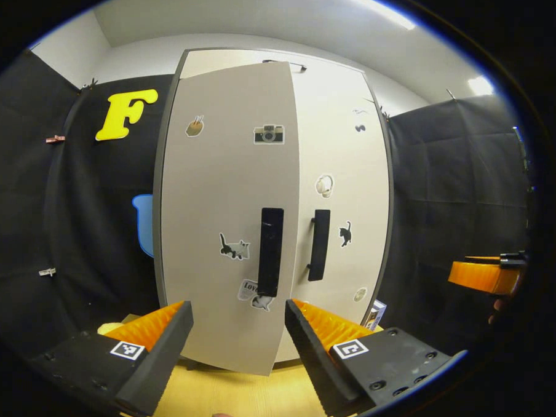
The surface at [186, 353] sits 0.33 m from the camera.
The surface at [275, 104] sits 0.30 m from the camera.
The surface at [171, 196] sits 0.32 m from the camera.
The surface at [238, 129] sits 0.31 m from the camera.
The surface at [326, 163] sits 0.33 m from the camera.
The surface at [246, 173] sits 0.31 m from the camera.
